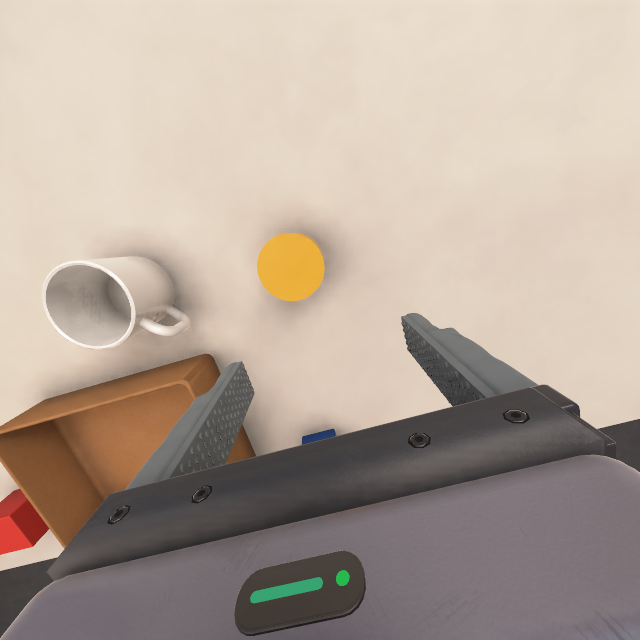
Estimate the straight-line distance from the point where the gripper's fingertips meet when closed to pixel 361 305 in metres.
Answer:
0.207

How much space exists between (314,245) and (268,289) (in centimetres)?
6.3

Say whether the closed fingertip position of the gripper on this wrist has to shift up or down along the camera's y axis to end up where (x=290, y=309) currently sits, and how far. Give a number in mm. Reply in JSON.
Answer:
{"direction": "up", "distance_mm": 36}

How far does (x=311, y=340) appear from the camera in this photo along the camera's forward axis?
1.292 ft

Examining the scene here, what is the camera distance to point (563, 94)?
31.5 cm

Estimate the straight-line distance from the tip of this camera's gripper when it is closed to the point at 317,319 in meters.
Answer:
0.203

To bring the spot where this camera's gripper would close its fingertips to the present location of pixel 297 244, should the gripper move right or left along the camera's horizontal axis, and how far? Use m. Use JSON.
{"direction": "left", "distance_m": 0.025}

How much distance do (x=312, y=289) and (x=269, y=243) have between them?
2.38 inches

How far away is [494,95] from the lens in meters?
0.315

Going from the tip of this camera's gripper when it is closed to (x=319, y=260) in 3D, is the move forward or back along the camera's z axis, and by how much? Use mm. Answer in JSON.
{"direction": "forward", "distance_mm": 101}

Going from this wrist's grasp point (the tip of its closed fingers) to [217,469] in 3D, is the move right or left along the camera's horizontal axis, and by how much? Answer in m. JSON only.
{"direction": "left", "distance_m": 0.029}

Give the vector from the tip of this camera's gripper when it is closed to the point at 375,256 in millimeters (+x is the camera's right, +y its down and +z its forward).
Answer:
(65, -101, 179)

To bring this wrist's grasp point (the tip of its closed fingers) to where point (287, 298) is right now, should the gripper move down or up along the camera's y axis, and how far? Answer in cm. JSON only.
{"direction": "up", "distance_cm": 4.4}

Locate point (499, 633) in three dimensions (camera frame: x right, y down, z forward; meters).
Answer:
(0.020, 0.034, 0.032)

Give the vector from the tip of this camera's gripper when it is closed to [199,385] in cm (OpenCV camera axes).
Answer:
(-14.4, 5.4, 15.8)

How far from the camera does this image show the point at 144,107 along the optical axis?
0.318m

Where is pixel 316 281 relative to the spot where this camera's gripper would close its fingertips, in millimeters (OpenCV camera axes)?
(-7, -61, 107)

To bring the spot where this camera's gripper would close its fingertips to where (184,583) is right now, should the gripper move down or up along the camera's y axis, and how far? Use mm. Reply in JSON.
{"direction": "down", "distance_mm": 20}

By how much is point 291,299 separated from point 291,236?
61mm

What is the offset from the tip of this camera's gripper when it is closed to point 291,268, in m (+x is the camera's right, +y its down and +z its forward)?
(-0.031, -0.073, 0.103)
